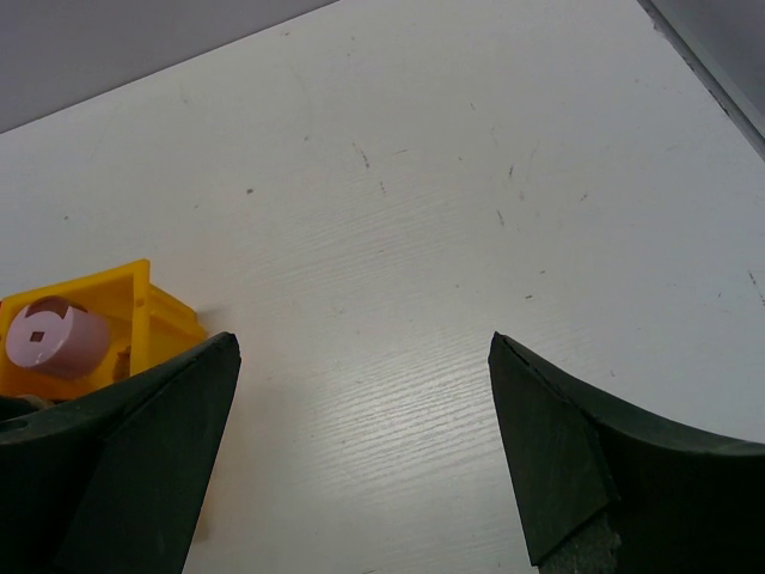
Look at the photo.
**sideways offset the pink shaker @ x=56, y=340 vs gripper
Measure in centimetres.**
For the pink shaker @ x=56, y=340: 18.9 centimetres left.

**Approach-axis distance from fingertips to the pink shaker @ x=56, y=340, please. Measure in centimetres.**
Approx. 7.1 centimetres.

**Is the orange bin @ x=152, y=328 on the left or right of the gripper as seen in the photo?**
That's left.

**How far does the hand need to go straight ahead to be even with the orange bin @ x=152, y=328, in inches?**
Close to 3.9 inches.

